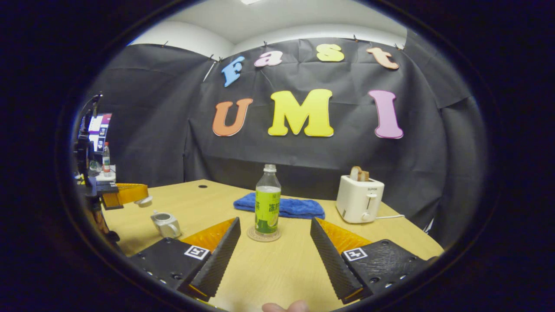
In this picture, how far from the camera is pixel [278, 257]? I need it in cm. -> I'd estimate 23.4cm.
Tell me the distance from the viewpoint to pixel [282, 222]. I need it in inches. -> Around 16.6in.
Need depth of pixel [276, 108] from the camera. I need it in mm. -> Estimated at 769mm.
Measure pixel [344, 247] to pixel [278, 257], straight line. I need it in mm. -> They're about 236mm apart.
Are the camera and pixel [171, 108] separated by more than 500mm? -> yes
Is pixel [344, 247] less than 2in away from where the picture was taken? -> no
